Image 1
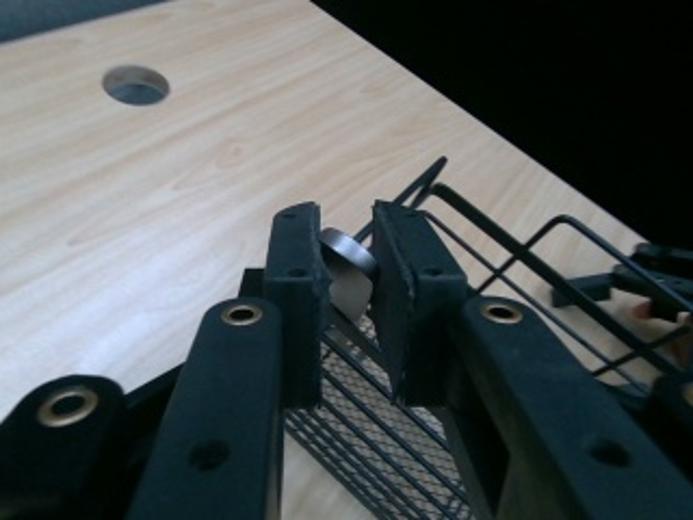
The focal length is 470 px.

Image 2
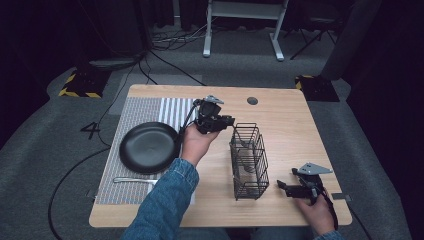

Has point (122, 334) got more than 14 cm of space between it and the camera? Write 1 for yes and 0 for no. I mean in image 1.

1

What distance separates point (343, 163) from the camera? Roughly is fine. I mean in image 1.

The depth of point (343, 163) is 38 cm.

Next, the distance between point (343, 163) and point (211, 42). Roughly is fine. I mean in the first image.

The segment joining point (343, 163) and point (211, 42) has a length of 18 cm.

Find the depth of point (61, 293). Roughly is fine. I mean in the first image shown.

The z-distance from the camera to point (61, 293) is 25 cm.

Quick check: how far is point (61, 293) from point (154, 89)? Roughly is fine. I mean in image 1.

Between point (61, 293) and point (154, 89), the distance is 19 cm.

